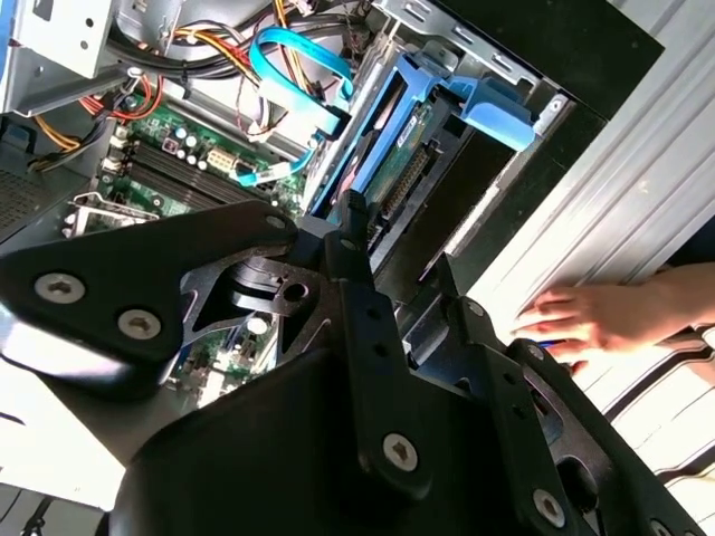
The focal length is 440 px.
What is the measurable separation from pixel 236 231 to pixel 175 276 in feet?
0.077

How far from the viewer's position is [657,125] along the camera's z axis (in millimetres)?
379

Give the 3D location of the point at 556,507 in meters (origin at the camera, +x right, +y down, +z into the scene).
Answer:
(0.031, 0.038, 0.068)

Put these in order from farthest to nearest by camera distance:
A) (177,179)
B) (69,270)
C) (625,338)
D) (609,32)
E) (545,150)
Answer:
(625,338) > (177,179) > (545,150) > (609,32) > (69,270)

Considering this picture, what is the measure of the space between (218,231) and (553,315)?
418 millimetres

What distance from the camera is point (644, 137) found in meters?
0.384

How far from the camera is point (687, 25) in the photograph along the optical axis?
1.114 feet

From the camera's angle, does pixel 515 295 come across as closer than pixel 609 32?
No

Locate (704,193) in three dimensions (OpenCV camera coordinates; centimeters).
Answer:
(32.7, -6.8, 41.0)

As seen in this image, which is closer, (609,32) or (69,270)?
(69,270)

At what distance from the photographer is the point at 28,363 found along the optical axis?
6.3 cm

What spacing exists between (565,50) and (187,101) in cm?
28.2

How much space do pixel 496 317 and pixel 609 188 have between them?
170mm

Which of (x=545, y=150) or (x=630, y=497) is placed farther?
(x=545, y=150)

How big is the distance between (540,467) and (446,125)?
9.7 cm

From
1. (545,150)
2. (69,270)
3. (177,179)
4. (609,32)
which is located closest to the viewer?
(69,270)

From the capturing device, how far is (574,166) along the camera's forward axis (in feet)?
1.303

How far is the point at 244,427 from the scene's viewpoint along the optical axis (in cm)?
6.5

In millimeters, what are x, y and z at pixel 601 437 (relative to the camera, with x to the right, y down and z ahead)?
(54, 38, 96)

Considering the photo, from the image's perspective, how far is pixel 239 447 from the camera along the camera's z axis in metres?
0.062

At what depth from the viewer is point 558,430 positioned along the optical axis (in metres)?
0.102

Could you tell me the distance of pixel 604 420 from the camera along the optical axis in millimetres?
103

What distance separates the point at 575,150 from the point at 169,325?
20.5 centimetres
